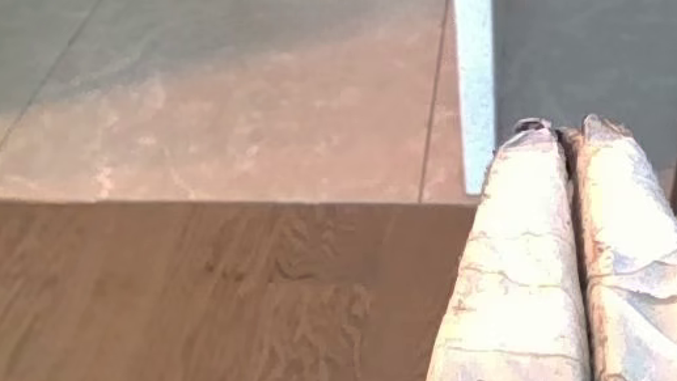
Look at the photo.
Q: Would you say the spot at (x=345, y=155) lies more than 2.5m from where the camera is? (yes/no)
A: No.
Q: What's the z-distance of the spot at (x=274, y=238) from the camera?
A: Seen from the camera, the spot at (x=274, y=238) lies at a depth of 112.1cm.
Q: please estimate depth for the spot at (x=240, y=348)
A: The spot at (x=240, y=348) has a depth from the camera of 100.2cm.
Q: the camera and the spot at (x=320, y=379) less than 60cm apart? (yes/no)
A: No.
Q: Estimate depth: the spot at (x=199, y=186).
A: The z-distance from the camera to the spot at (x=199, y=186) is 121.0cm.
